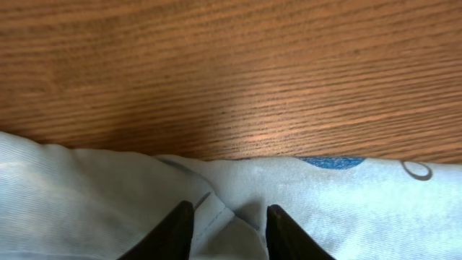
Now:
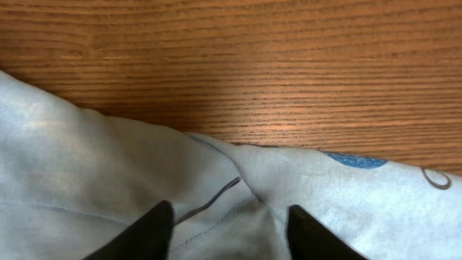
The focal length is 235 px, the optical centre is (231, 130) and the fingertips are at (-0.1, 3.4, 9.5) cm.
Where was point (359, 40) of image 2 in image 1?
[319, 42]
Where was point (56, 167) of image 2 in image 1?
[20, 210]
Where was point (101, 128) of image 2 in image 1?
[65, 162]
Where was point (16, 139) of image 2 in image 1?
out of view
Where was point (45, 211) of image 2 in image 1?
[10, 258]
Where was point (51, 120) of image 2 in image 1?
[11, 161]
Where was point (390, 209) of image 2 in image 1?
[375, 208]
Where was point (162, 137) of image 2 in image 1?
[130, 164]
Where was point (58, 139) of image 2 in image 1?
[20, 179]
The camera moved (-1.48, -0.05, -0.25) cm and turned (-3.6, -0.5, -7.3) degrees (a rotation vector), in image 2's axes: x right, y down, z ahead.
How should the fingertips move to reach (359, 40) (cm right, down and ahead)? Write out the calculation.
In image 1: (319, 42)
Lens distortion: small
With the camera's turn undone = (319, 42) rotated by (3.6, 0.5, 7.3) degrees = (335, 37)
Parallax in x = 335 - 359 = -24 px
Pixels from centre = 335 - 231 = 104 px
Depth = (focal length * move right - pixels from centre * move ahead) / parallax = (235 * (-1.48) - 104 * (-0.25)) / (-24) = (-347.8 - (-26)) / (-24) = -321.8 / (-24) = 13.4 cm
Right of the camera = (x - centre x) * depth / focal length = (359 - 231) * 13.4 / 235 = 7.3 cm
Down from the camera = (y - centre y) * depth / focal length = (40 - 130) * 13.4 / 235 = -5.1 cm
Offset = (right, down, depth) - fingertips = (7.3, -5.1, 13.4) - (-0.1, 3.4, 9.5) = (7.4, -8.5, 3.9) cm
Would closing now pinch that exact spot? no
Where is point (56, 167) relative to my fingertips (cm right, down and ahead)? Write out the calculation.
In image 1: (20, 210)
Lens distortion: small
With the camera's turn undone = (20, 210) rotated by (3.6, 0.5, 7.3) degrees = (20, 167)
Parallax in x = 20 - 56 = -36 px
Pixels from centre = 20 - 231 = -211 px
Depth = (focal length * move right - pixels from centre * move ahead) / parallax = (235 * (-1.48) - (-211) * (-0.25)) / (-36) = (-347.8 - 52.75) / (-36) = -400.55 / (-36) = 11.1 cm
Right of the camera = (x - centre x) * depth / focal length = (56 - 231) * 11.1 / 235 = -8.3 cm
Down from the camera = (y - centre y) * depth / focal length = (167 - 130) * 11.1 / 235 = 1.7 cm
Offset = (right, down, depth) - fingertips = (-8.3, 1.7, 11.1) - (-0.1, 3.4, 9.5) = (-8.2, -1.7, 1.6) cm
Would closing now pinch that exact spot? no
